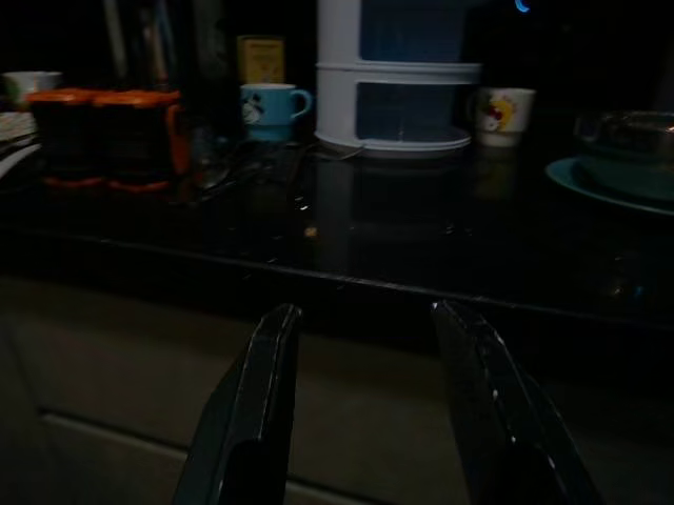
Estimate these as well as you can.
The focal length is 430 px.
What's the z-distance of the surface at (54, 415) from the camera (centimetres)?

Roughly 46.9 centimetres from the viewpoint.

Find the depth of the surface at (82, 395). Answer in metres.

Somewhere near 0.437 metres.

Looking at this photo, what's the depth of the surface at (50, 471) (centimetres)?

52.4 centimetres, roughly.

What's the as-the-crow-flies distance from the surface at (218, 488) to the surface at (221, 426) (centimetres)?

roughly 1.0 centimetres

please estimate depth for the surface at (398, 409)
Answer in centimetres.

Approximately 33.3 centimetres.

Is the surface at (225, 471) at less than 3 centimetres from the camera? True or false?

false

